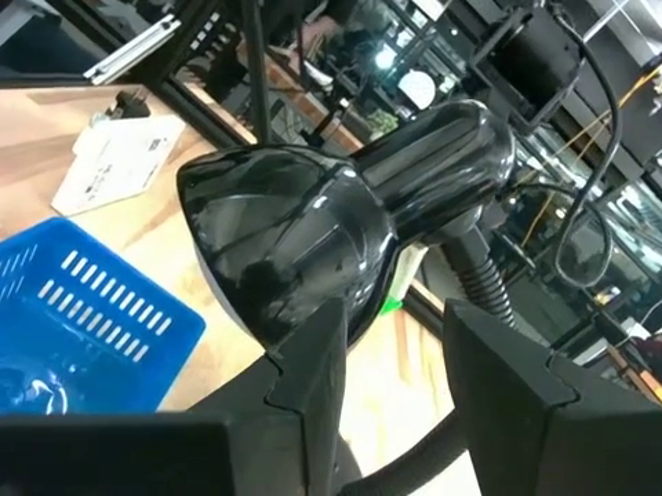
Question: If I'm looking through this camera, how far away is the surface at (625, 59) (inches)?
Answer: Close to 144.1 inches.

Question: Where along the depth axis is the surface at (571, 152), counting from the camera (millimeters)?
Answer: That's 4232 millimeters.

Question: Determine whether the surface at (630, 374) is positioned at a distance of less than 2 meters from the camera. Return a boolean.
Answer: false

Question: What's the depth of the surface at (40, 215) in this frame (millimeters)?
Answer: That's 359 millimeters.

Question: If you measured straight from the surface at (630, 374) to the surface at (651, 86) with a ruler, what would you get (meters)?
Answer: Close to 2.472 meters.

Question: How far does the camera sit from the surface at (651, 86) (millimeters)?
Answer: About 3678 millimeters from the camera.

